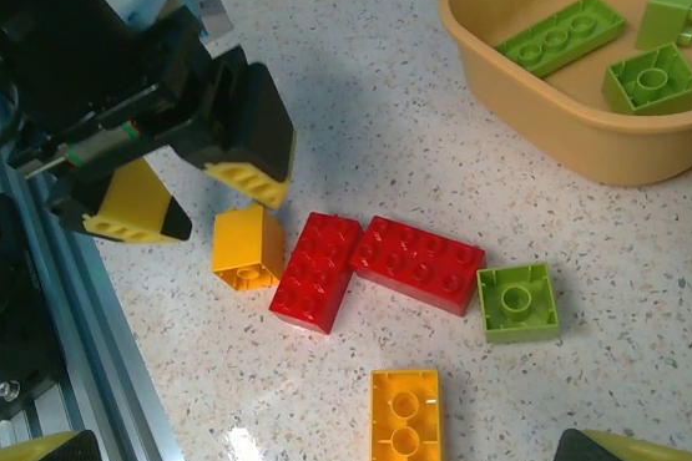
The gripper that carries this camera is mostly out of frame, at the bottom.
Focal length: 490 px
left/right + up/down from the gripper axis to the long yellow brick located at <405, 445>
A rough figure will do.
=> 1 in to the right / 4 in down
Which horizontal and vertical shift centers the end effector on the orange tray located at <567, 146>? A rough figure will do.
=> 5 in to the right / 1 in up
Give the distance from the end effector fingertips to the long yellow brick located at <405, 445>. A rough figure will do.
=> 5 in
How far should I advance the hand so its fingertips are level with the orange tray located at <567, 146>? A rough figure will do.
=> 7 in
